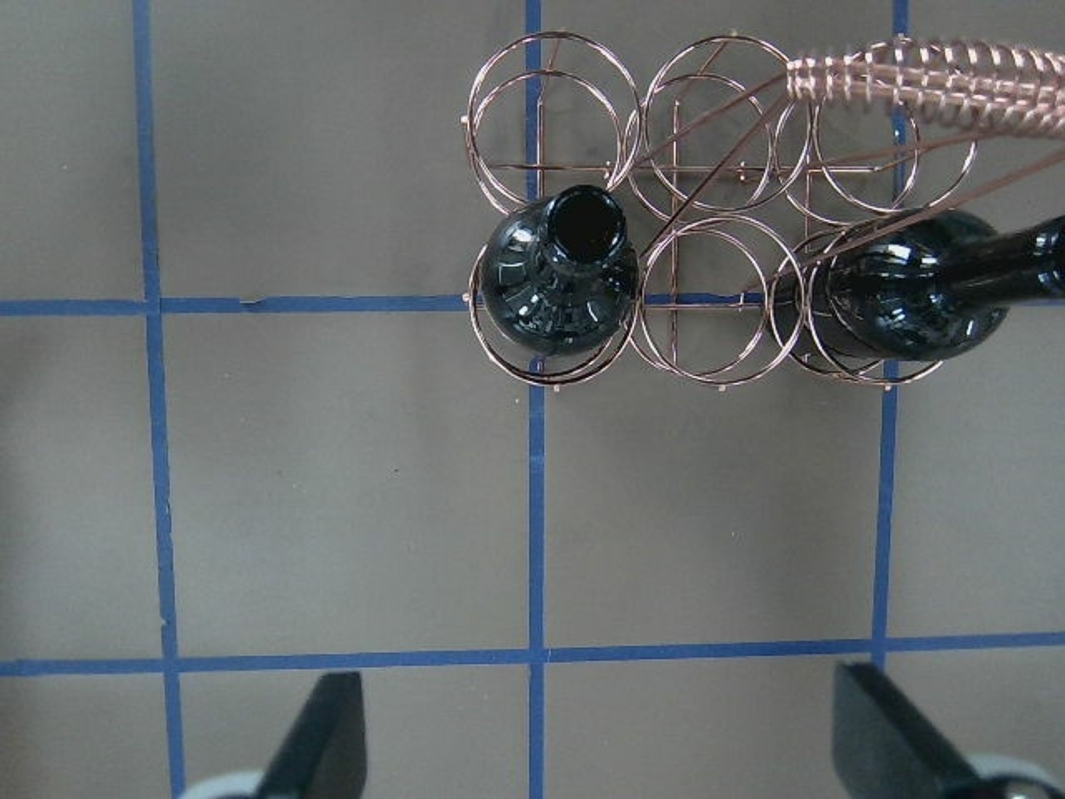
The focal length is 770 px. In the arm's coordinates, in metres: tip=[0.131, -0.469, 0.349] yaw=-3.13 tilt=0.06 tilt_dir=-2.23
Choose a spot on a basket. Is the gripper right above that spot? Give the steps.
Basket: pixel (718, 115)
Spot straight below the gripper: (537, 462)
Offset right in the image ≈ 0.121 m
Offset up in the image ≈ 0.224 m
Image right, in the arm's axes = (cos(yaw), sin(yaw)) = (cos(-3.13), sin(-3.13)) = (-1.000, -0.012)
Image up, in the arm's axes = (-sin(yaw), cos(yaw)) = (0.012, -1.000)
Move = offset right * image right + offset up * image up = 0.121 * (-1.000, -0.012) + 0.224 * (0.012, -1.000) = (-0.118, -0.225) m
Goal = tip + move = (0.131, -0.469) + (-0.118, -0.225) = (0.013, -0.694) m
Distance to move = sqrt((-0.118)^2 + (-0.225)^2) = 0.254 m
Lined up (within 0.02 m)? 0.254 >= 0.02, so no
